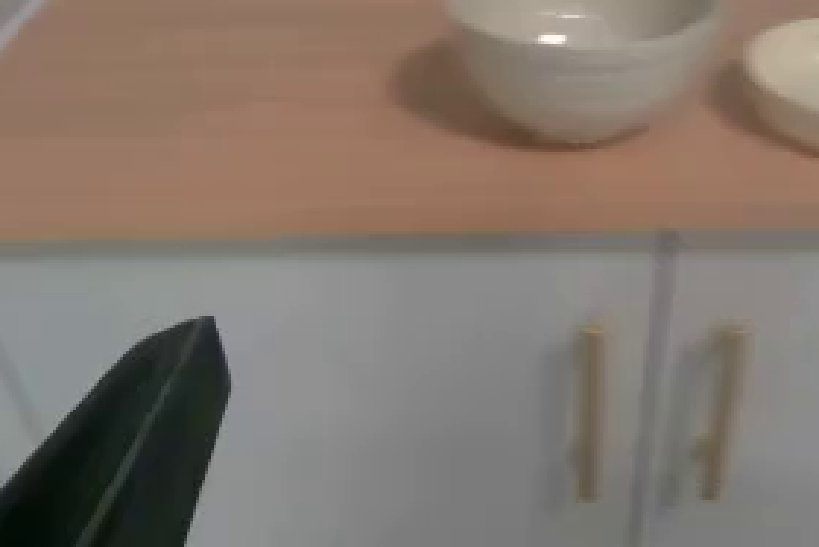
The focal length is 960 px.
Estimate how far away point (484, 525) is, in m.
0.67
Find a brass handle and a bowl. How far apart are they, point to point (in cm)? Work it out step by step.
Brass handle: pixel (732, 334), depth ≈ 53.1 cm
Bowl: pixel (583, 21), depth ≈ 54.7 cm
Difference in the image plane ≈ 19.8 cm
Depth difference = 54.7 - 53.1 = 1.6 cm
Total distance = √(difference in the image plane² + depth difference²) = √(19.8² + 1.6²) = 19.9 cm
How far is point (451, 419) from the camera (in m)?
0.59
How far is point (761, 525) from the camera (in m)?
0.67
